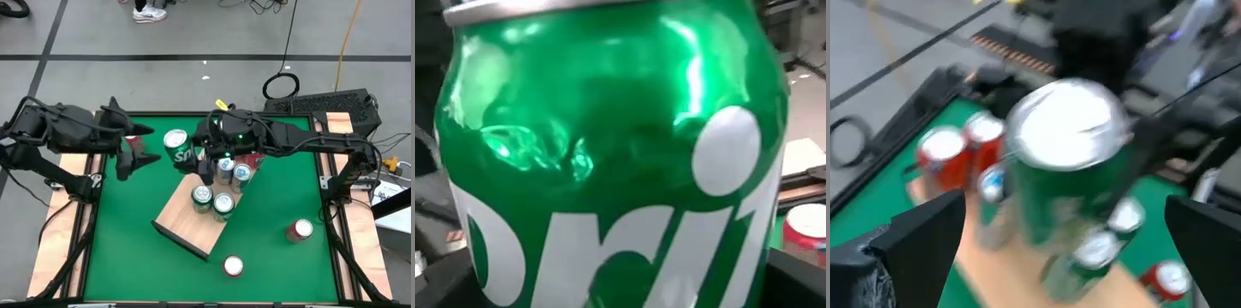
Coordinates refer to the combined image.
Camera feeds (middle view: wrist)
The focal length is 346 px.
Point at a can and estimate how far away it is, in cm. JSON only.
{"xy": [610, 185], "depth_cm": 5.2}
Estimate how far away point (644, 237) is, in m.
0.055
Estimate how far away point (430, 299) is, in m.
0.063
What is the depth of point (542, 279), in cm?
6.1
